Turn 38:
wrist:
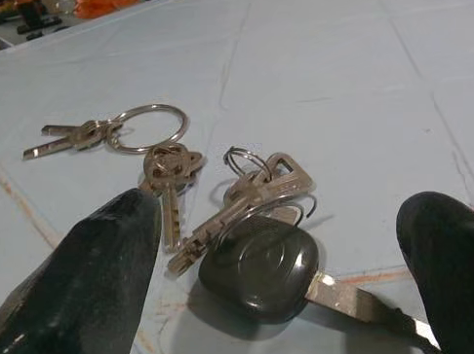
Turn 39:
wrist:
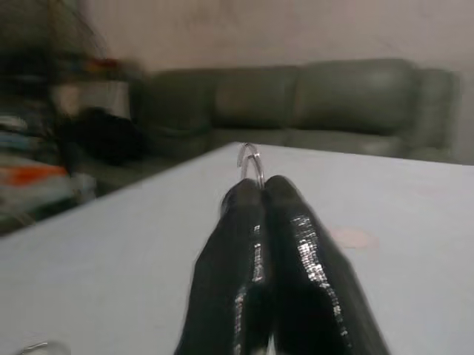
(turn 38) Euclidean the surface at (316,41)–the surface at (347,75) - 0.060 m.
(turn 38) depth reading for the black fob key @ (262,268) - 0.123 m.
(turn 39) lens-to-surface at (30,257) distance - 0.345 m.
